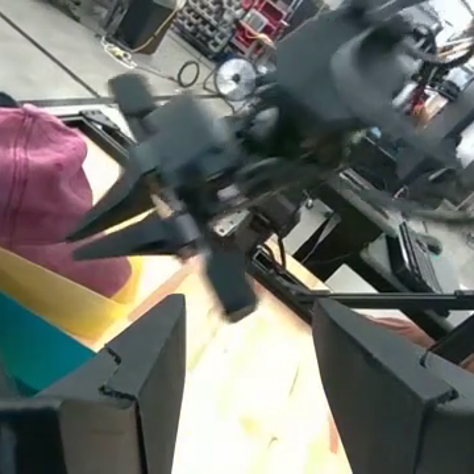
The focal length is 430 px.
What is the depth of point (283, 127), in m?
0.26
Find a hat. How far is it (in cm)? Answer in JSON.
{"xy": [4, 159], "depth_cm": 36.1}
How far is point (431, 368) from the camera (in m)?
0.07
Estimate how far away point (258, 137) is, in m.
0.27
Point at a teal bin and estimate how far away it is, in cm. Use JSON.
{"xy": [42, 354], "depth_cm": 34.3}
